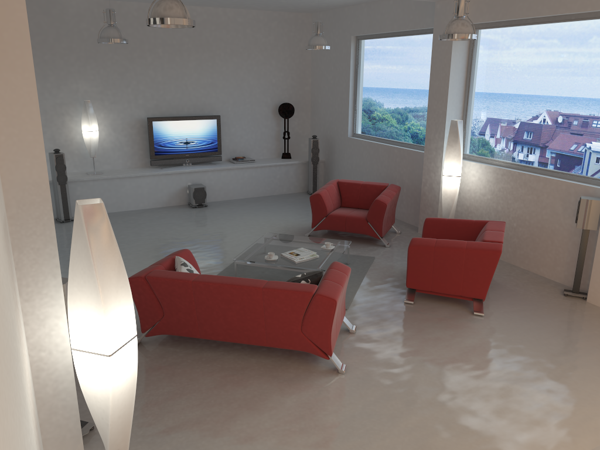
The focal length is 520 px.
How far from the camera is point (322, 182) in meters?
10.9

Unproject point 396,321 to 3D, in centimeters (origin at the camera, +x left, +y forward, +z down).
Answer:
(-95, 514, 96)

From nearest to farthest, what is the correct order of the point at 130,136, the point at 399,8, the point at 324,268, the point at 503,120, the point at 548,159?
the point at 324,268 → the point at 548,159 → the point at 503,120 → the point at 399,8 → the point at 130,136

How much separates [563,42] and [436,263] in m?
2.94

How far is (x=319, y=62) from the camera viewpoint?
34.2ft

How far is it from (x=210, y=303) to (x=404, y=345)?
1790 millimetres

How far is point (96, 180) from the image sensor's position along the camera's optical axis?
28.9 feet

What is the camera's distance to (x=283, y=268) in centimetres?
589

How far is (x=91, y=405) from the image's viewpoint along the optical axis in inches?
105

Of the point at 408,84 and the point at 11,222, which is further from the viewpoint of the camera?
the point at 408,84

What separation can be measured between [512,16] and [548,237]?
8.82ft

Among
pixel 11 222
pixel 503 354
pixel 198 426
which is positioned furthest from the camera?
pixel 503 354

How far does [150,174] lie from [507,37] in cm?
603

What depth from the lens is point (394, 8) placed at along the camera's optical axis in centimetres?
819

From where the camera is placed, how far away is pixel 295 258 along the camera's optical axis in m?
5.92

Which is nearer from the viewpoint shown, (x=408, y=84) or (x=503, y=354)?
(x=503, y=354)

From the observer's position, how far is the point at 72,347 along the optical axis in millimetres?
2546

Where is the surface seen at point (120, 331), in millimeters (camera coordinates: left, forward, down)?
(879, 2550, 525)

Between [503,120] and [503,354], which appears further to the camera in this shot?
[503,120]

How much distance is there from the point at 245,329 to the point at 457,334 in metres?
2.04

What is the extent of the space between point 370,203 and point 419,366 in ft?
12.6

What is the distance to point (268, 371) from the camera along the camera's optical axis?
168 inches

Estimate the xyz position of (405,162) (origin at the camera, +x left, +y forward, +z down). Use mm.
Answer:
(-1708, 8394, -1008)
